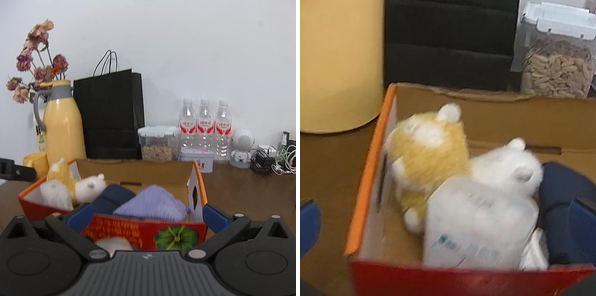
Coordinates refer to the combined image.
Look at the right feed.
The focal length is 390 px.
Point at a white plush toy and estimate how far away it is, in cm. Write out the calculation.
Location: (510, 167)
Edge pixels: (481, 154), (542, 173)
Apparent size = √((542 − 481)² + (173 − 154)²) = 64 px
Real size ≈ 5.2 cm
Distance from the camera = focal length × real size ÷ apparent size = 390 × 5.2 ÷ 64 = 31.7 cm
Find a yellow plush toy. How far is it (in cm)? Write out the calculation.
Location: (428, 149)
Edge pixels: (392, 179), (469, 159)
Apparent size = √((469 − 392)² + (179 − 159)²) = 80 px
Real size ≈ 5.5 cm
Distance from the camera = focal length × real size ÷ apparent size = 390 × 5.5 ÷ 80 = 26.8 cm
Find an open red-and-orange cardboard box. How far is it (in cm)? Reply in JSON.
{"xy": [557, 117], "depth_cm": 41.3}
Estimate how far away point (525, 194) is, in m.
0.30
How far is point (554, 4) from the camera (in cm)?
57.5
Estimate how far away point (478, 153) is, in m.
0.42
